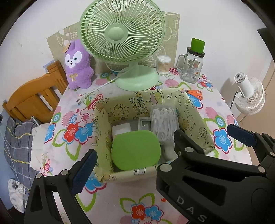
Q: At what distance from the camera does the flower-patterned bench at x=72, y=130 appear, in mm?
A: 282 millimetres
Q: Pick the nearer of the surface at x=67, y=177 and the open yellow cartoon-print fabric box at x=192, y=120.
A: the surface at x=67, y=177
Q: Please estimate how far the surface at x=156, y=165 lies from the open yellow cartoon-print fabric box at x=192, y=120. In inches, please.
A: 4.8 inches
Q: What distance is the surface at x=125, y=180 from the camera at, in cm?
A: 12.5 centimetres
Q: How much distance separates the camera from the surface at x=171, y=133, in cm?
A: 21.6 centimetres
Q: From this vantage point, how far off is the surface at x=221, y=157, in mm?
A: 210 millimetres
